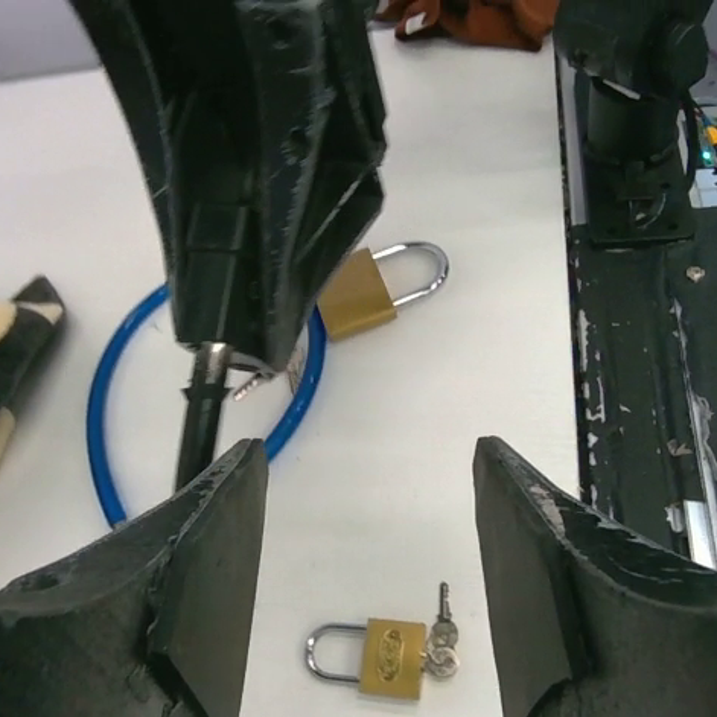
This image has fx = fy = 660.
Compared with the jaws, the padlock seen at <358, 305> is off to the left.
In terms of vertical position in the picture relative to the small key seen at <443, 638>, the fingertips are further up.
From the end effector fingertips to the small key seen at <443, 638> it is 9 inches.
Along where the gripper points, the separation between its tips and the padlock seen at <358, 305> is 10 inches.
